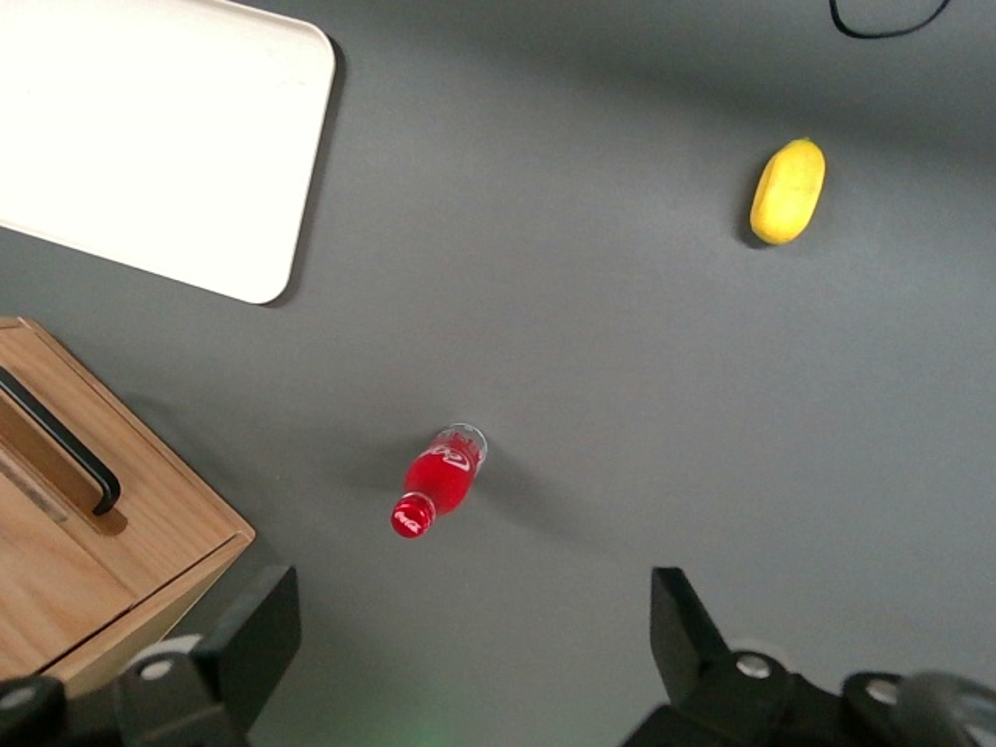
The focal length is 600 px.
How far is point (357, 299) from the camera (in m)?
0.61
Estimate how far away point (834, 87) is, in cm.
53.3
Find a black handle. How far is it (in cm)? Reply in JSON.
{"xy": [16, 389], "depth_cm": 52.2}
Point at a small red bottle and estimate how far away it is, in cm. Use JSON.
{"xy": [444, 470], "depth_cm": 49.1}
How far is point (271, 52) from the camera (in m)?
0.57
